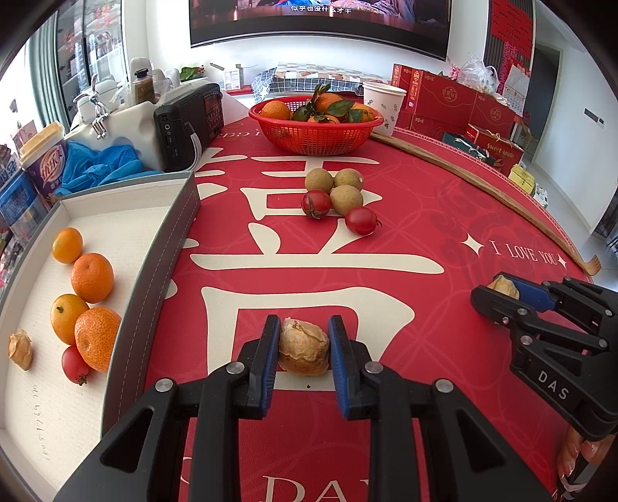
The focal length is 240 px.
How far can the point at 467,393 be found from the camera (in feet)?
0.324

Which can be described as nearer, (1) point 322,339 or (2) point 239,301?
(1) point 322,339

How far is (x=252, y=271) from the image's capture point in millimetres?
153

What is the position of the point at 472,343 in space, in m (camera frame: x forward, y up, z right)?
(0.119, -0.051, 0.110)

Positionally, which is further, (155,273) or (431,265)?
(431,265)

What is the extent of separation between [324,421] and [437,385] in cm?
5.9

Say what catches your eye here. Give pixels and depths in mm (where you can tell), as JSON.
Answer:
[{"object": "black radio", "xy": [189, 120], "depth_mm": 213}, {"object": "tan husked fruit", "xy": [304, 346], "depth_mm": 101}, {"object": "small red fruit", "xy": [75, 365]}, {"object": "paper cup", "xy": [383, 102], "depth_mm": 280}, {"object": "white tray", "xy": [128, 201], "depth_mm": 184}, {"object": "counter", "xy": [425, 216], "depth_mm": 195}]

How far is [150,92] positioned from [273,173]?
183 mm

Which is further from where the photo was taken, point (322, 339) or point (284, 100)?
point (284, 100)

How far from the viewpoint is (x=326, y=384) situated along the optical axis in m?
0.109

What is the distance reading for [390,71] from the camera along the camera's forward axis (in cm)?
122.9

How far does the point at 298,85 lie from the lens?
1.120m

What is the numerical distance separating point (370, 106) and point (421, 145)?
107 millimetres

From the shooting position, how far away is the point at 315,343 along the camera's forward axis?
103 millimetres

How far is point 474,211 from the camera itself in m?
0.210

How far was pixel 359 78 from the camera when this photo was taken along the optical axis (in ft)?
3.554

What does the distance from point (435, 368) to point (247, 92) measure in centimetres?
163.6

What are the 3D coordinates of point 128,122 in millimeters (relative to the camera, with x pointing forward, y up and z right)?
(174, 157, -193)
